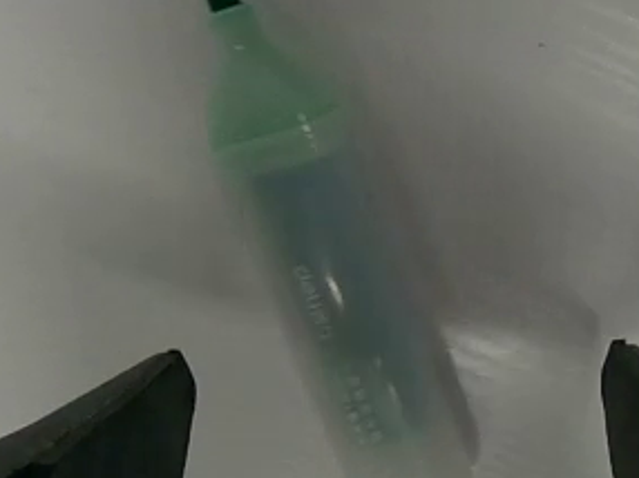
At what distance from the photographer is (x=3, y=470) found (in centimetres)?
9.6

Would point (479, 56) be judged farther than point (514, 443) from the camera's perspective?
No

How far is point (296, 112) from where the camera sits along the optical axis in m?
0.14

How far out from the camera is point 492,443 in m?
0.17

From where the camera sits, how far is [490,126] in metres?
0.15

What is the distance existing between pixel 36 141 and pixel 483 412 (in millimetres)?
98

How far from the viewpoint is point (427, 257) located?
0.16m

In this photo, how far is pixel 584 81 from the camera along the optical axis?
0.14 meters

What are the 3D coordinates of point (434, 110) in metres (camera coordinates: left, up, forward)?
(-0.020, 0.022, 0.148)

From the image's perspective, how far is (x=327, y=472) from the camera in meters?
0.18

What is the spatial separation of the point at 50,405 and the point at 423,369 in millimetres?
84

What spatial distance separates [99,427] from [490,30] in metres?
0.08

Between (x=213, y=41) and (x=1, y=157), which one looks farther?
(x=1, y=157)

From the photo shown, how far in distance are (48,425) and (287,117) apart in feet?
0.20

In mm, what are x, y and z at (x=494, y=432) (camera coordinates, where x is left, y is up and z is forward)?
(-34, -38, 170)

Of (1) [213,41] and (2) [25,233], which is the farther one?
(2) [25,233]

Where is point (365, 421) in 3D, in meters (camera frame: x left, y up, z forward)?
(-0.009, -0.036, 0.172)

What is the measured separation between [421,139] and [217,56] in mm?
37

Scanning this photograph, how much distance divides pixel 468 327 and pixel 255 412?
0.160ft

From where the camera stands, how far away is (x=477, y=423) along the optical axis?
0.17 meters

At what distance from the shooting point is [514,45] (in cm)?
14.1
